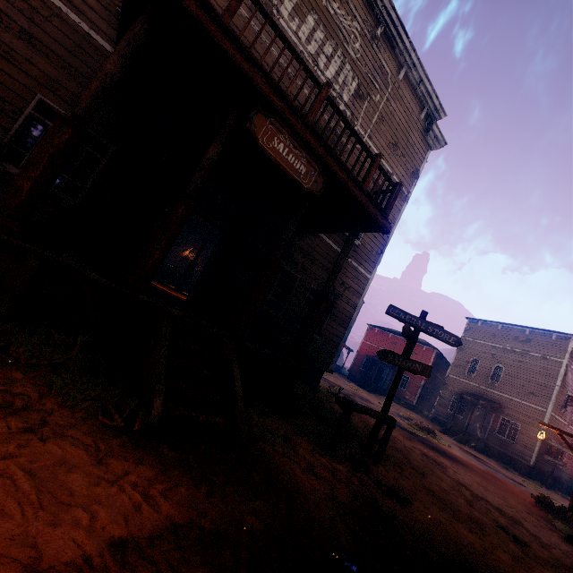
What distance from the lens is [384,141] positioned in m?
11.0

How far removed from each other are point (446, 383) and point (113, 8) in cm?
3277

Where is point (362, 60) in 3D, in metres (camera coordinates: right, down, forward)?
(2.58, -7.70, 9.76)

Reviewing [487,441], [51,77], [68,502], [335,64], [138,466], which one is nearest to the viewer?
[68,502]

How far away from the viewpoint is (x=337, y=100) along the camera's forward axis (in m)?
9.41

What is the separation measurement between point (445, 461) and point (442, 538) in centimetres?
796

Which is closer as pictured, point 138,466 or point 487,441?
point 138,466

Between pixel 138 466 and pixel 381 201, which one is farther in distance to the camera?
pixel 381 201

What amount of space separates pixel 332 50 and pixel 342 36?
0.67 m

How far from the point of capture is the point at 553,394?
2123 centimetres

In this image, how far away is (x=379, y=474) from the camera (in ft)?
16.8

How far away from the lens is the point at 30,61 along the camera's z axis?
17.4ft

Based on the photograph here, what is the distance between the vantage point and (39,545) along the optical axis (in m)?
1.40

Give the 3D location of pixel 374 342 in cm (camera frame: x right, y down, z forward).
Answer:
(1050, 667, 3412)

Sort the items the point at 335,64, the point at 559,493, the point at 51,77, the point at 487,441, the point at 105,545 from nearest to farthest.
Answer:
the point at 105,545
the point at 51,77
the point at 335,64
the point at 559,493
the point at 487,441

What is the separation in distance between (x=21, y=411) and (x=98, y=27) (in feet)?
24.1

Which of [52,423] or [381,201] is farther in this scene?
[381,201]

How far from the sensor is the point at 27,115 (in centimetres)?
536

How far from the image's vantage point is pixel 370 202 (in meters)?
6.28

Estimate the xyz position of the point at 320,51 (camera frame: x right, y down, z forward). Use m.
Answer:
(1.03, -7.20, 8.77)

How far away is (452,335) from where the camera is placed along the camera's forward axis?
636 cm

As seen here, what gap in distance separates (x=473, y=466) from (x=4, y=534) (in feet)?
53.2

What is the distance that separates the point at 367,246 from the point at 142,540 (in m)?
10.9
